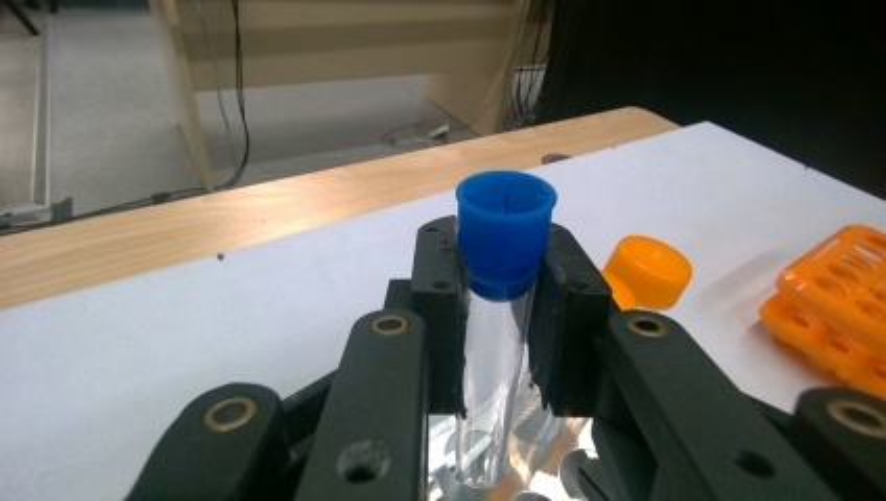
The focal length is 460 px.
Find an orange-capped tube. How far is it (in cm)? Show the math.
Location: (650, 266)
Opposite edges: (614, 249), (680, 293)
Size in pixels = sqrt((680 - 614)^2 + (293 - 249)^2) = 79 px
Actual size: about 2.0 cm
Depth = focal length * actual size / size in pixels = 460 * 2.0 / 79 = 11.6 cm
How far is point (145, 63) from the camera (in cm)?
234.7
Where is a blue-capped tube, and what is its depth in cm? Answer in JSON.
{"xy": [502, 245], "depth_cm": 8.4}
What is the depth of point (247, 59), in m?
1.343
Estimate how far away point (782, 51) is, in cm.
101.1
